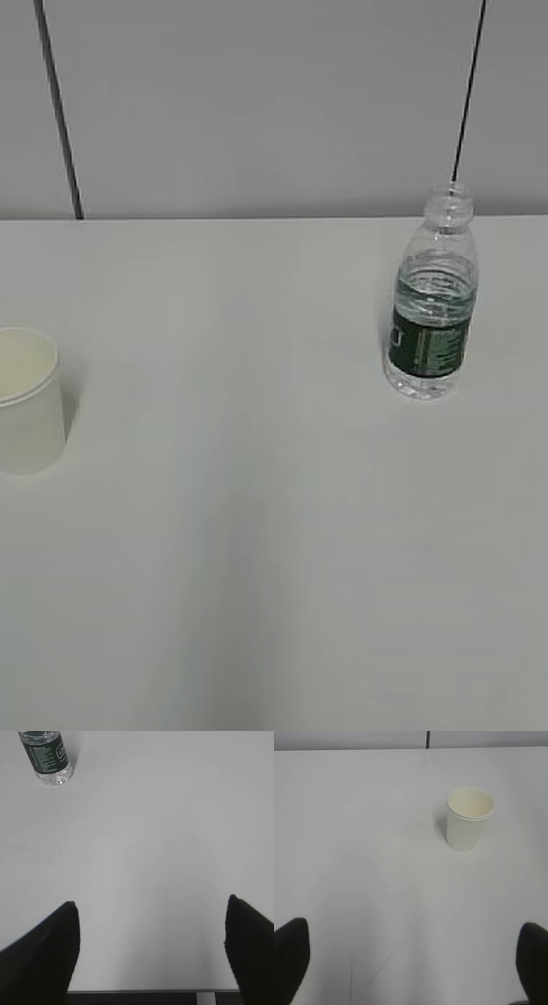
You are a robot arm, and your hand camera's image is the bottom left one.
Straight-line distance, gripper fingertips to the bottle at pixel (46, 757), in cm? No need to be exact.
Around 40 cm
